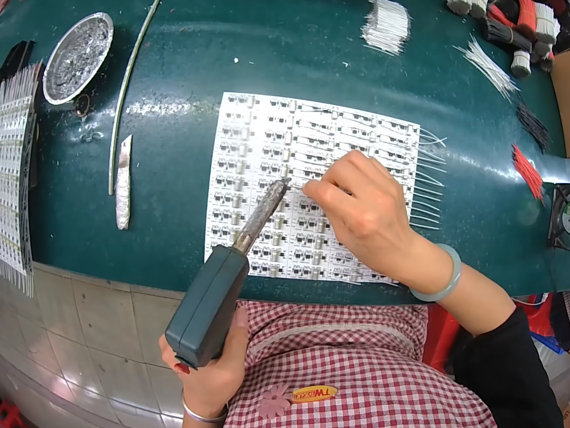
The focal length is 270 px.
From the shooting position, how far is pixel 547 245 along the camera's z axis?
308 millimetres

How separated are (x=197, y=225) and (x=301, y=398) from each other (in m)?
0.203

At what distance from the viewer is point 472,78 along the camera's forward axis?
0.283 metres

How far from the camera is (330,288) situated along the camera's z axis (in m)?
0.300

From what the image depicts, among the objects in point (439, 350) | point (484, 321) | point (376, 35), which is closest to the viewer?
point (484, 321)

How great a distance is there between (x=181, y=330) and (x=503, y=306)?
13.77 inches

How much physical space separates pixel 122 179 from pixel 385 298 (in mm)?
348

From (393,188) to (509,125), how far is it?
0.932 ft

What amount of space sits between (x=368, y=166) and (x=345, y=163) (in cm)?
2.1

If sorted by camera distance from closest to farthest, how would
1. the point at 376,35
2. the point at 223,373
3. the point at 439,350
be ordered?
the point at 223,373, the point at 376,35, the point at 439,350

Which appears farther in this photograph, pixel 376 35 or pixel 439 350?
pixel 439 350

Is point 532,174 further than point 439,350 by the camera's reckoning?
No

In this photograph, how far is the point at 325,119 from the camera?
0.279m

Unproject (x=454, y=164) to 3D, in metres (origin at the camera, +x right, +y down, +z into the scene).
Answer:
(0.214, -0.067, 0.291)

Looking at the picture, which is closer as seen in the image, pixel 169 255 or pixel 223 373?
pixel 223 373

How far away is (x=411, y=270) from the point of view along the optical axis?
0.777ft

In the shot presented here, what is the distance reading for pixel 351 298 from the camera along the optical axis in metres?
0.306

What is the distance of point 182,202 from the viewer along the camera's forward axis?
28.3cm

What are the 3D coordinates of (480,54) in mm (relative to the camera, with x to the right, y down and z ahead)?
(284, -254, 272)

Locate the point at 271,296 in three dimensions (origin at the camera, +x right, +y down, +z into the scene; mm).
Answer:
(-16, 95, 298)

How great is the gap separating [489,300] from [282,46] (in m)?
0.386

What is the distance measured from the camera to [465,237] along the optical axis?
0.302 metres

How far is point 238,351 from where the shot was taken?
0.201 meters
